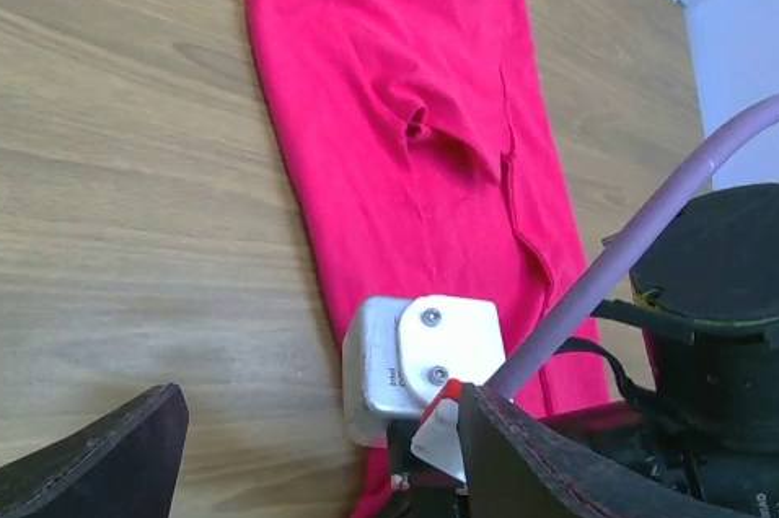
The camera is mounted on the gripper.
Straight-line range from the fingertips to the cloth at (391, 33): 302 millimeters.
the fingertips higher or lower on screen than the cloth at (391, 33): Lower.
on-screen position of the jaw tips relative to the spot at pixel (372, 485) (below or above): Above.
